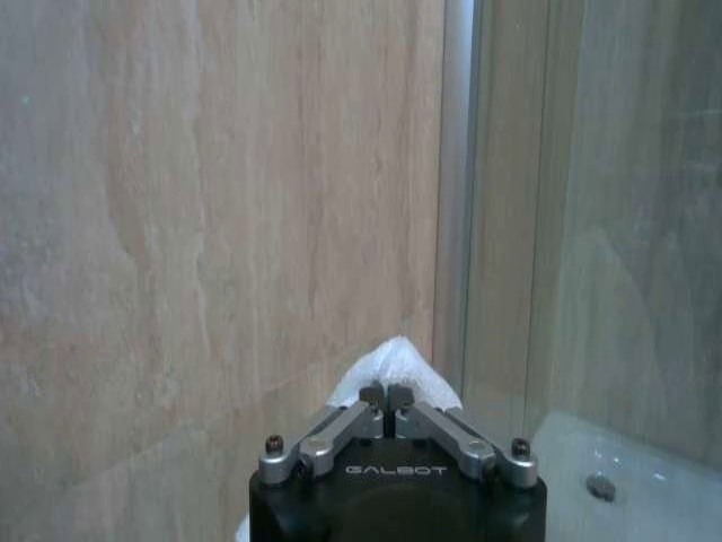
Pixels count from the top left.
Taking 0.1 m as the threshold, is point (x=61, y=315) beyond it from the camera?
Yep.

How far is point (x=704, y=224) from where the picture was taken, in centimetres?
37.2

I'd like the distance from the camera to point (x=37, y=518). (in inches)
8.7

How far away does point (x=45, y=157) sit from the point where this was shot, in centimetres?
20.5

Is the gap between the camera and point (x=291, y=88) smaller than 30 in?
Yep.

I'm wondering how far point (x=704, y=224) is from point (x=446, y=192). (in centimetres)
27.8

